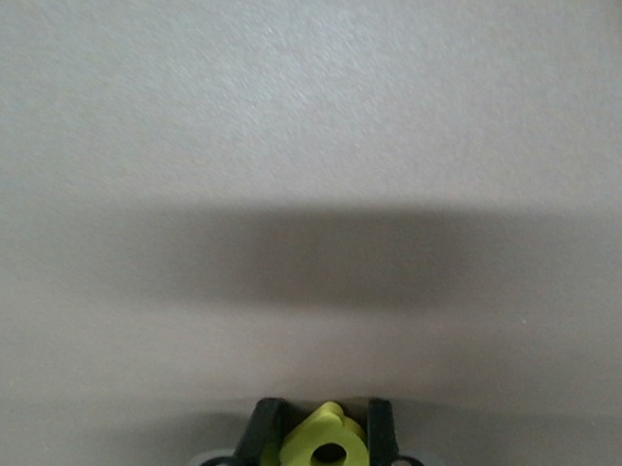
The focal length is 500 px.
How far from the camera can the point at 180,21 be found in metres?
0.144

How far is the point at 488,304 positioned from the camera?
15.0cm

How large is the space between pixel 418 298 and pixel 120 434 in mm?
106

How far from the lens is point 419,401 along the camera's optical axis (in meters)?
0.156

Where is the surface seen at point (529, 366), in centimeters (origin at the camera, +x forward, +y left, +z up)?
(15.2, -7.0, -4.3)

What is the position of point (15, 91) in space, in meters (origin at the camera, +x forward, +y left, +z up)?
(0.150, 0.085, 0.041)

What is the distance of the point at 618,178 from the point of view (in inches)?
5.59

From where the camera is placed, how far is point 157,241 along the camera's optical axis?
0.154 meters

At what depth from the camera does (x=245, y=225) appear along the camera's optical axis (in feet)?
0.496

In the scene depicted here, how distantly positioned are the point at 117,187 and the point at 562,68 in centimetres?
13.6

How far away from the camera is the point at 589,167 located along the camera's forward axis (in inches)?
5.59

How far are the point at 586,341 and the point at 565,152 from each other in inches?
2.40

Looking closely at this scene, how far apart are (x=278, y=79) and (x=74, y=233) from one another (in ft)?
0.252

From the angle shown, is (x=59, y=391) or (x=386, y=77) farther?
(x=59, y=391)

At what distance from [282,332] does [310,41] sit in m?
0.087

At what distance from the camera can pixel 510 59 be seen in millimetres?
139

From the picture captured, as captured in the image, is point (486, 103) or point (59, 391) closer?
point (486, 103)

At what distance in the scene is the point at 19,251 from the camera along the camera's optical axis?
157mm

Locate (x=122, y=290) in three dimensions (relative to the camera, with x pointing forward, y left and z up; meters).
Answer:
(0.156, 0.057, -0.018)
